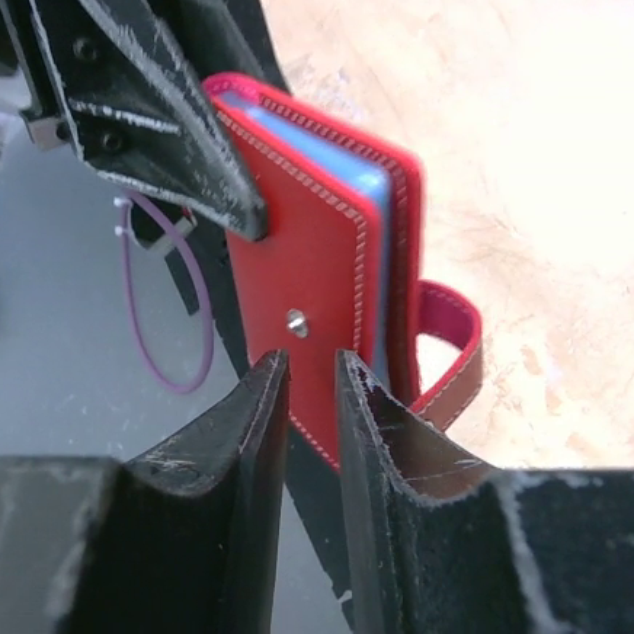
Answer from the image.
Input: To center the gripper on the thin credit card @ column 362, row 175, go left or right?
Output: Right
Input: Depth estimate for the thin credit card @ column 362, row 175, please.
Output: 12.3 centimeters
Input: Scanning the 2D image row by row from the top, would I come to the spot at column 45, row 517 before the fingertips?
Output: No
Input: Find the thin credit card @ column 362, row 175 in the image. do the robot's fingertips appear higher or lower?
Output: Lower
